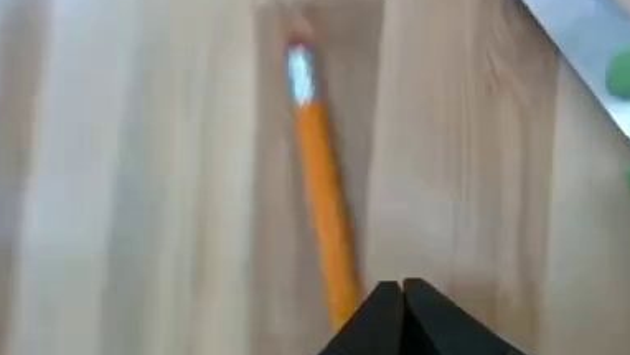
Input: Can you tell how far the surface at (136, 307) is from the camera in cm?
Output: roughly 16.8 centimetres
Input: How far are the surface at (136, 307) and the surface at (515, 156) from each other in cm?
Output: roughly 12.1 centimetres
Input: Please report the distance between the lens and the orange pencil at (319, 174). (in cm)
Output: roughly 14.1 centimetres
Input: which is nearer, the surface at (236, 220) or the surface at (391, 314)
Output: the surface at (391, 314)
